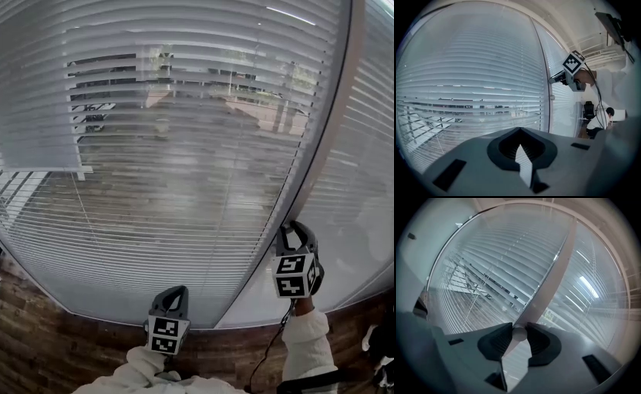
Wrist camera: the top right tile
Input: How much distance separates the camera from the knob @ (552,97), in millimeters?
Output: 330 millimeters
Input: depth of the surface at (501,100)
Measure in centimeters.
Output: 21.3 centimeters
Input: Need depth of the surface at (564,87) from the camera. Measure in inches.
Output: 20.4 inches
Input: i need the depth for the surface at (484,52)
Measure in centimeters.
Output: 18.4 centimeters
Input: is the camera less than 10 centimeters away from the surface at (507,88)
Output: no
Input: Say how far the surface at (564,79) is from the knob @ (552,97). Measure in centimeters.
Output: 13.7 centimeters
